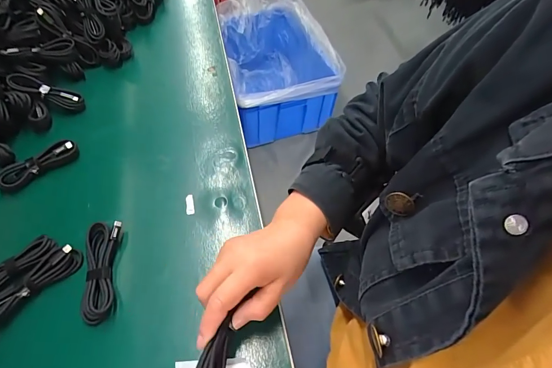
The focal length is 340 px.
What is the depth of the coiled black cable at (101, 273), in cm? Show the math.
Edge pixels: (106, 223), (95, 325)
Actual size ≈ 11.7 cm
Size in the image = sqrt((106 - 95)^2 + (325 - 223)^2) = 103 px
Distance from the camera = focal length * actual size / size in the image = 340 * 11.7 / 103 = 38.6 cm
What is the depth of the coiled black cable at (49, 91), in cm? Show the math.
Edge pixels: (6, 76), (85, 107)
Actual size ≈ 13.3 cm
Size in the image = sqrt((85 - 6)^2 + (107 - 76)^2) = 85 px
Distance from the camera = focal length * actual size / size in the image = 340 * 13.3 / 85 = 53.2 cm
